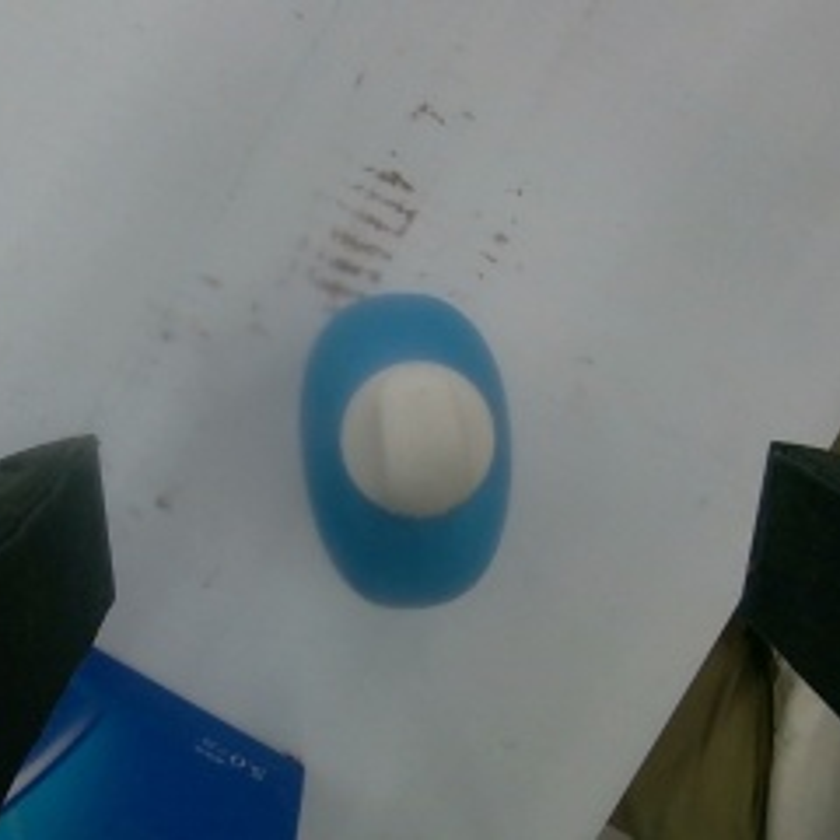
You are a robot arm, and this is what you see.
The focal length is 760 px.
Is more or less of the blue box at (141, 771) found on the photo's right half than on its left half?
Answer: Less.
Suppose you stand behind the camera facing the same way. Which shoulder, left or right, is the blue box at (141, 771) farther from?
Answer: Right.
